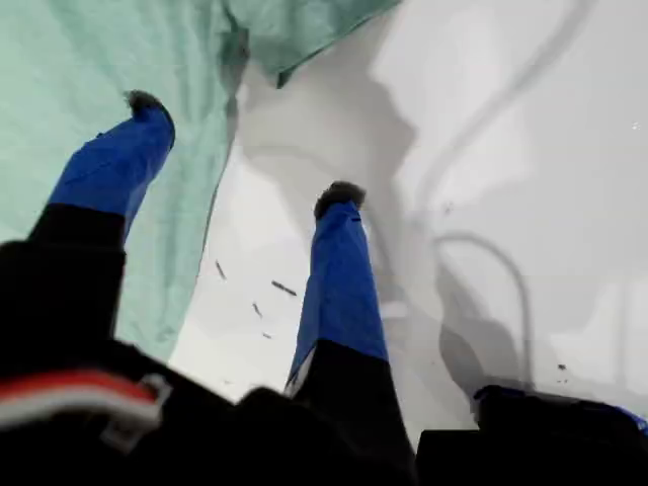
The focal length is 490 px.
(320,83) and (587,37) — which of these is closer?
(587,37)

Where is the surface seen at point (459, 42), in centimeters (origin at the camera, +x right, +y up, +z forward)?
(4.5, 6.6, 16.4)

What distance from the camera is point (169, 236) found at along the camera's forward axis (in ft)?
0.970

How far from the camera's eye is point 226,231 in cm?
27.9

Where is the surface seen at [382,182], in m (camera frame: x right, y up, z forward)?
(0.026, 0.026, 0.210)

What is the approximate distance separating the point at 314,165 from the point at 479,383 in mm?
132

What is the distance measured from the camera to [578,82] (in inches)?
6.15

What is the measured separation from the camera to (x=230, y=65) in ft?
0.688

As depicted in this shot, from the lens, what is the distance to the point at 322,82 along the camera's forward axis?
7.75 inches

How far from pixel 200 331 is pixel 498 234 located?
0.714ft

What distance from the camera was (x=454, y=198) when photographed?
197mm

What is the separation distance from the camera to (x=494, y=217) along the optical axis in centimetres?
19.3

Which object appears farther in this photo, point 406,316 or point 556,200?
point 406,316

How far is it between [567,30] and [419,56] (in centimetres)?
4.5

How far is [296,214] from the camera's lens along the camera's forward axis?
24.6 cm

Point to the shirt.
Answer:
(92,91)

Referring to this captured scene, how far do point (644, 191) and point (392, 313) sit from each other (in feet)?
0.387
